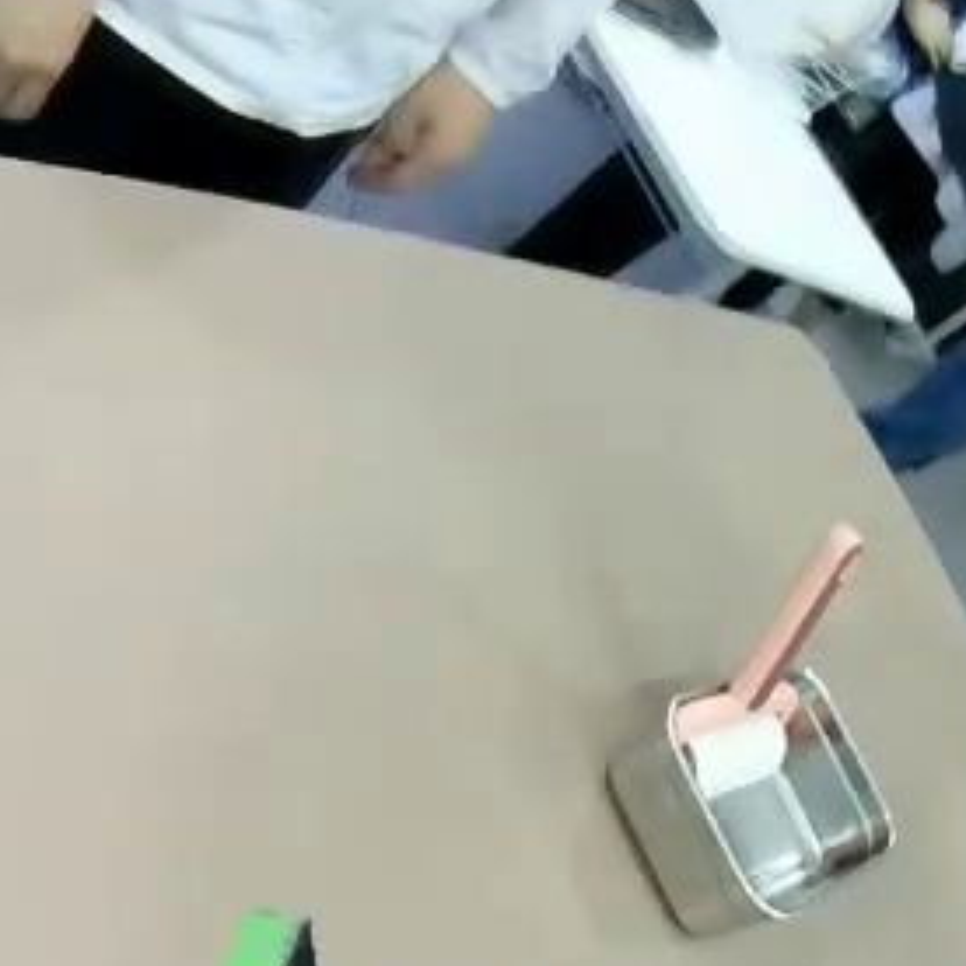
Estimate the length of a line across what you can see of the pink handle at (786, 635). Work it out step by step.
Actual size ~ 10.8 cm
Endpoints: (743, 704), (853, 533)
Apparent size = sqrt((853 - 743)**2 + (704 - 533)**2) = 203 px
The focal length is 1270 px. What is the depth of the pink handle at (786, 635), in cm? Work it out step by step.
Depth = focal length * actual size / apparent size = 1270 * 10.8 / 203 = 67.6 cm
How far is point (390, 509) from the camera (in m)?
0.626
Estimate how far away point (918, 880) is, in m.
0.854
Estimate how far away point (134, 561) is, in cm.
48.4
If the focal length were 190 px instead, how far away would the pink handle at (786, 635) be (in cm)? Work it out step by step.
Depth = focal length * actual size / apparent size = 190 * 10.8 / 203 = 10.1 cm
